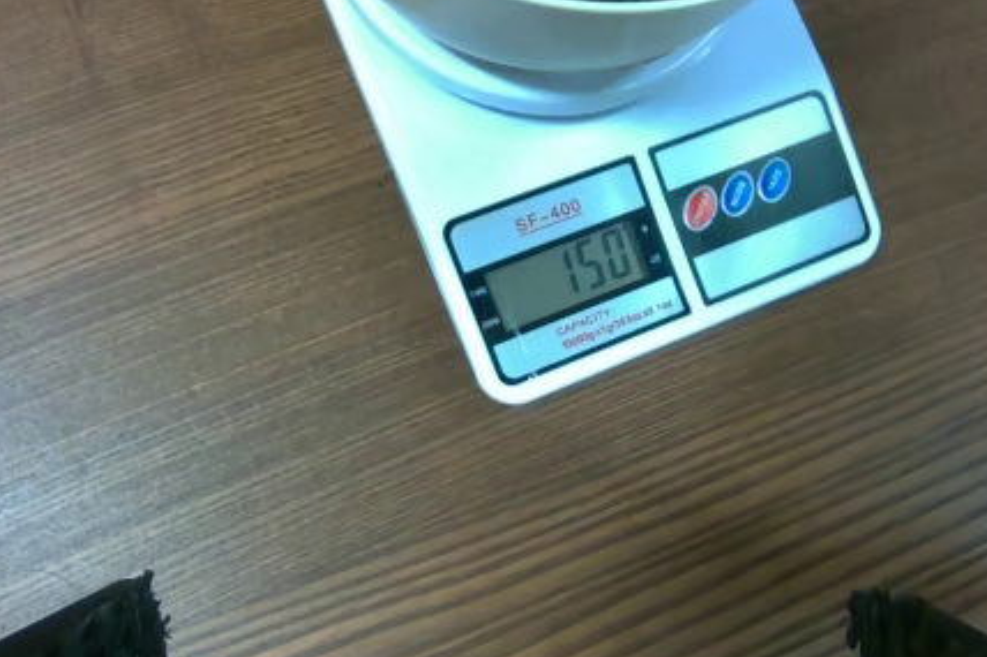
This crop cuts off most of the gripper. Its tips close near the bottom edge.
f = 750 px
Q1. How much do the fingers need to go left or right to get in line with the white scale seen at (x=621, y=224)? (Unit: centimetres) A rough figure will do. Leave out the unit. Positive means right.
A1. 3

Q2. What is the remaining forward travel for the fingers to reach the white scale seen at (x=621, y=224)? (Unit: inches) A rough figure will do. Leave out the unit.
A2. 7

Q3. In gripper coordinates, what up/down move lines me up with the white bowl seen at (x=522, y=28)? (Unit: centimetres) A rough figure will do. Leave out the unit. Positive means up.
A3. 7

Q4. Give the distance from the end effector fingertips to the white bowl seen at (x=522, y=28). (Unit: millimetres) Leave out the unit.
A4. 136

